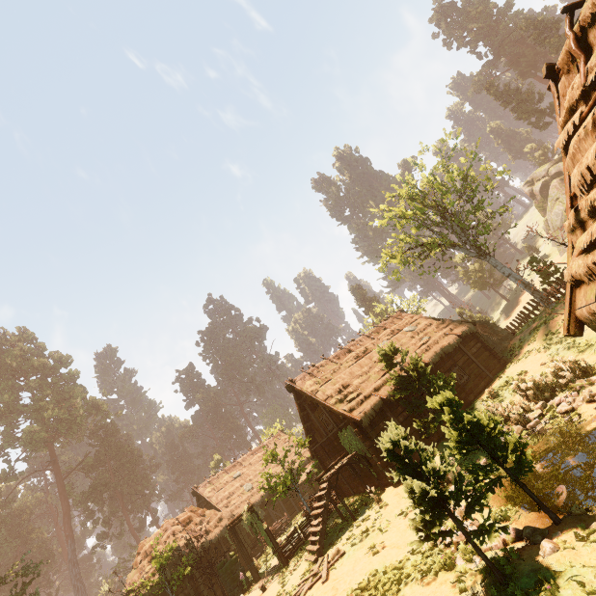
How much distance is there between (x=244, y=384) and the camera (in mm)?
77606

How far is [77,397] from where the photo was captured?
2160 inches

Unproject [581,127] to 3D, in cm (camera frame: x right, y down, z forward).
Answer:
(567, -340, 611)

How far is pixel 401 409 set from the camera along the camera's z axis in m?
17.2

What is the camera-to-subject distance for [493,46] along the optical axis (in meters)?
60.2

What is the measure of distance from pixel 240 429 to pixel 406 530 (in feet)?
208

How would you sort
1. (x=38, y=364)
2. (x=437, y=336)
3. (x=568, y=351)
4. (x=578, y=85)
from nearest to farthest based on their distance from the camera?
(x=578, y=85) < (x=568, y=351) < (x=437, y=336) < (x=38, y=364)

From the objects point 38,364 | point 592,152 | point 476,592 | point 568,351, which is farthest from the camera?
point 38,364

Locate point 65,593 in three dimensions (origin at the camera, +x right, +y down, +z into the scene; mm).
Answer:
(-48885, 62198, 65489)

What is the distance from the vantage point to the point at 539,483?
1002cm

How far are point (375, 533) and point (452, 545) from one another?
461cm

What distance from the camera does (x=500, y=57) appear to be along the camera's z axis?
60846 mm

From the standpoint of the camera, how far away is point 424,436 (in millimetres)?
15696

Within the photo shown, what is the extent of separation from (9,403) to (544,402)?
236 feet

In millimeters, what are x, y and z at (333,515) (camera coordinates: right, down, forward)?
(2202, 13495, 19084)

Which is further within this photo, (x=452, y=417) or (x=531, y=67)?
(x=531, y=67)

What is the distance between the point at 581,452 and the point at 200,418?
76660 mm

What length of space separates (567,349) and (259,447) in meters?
32.0

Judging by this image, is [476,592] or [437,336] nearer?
[476,592]

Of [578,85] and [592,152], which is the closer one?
[592,152]

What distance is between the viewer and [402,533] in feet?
37.5

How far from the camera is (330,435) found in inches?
747

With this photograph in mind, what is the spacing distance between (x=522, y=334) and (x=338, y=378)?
13779 mm
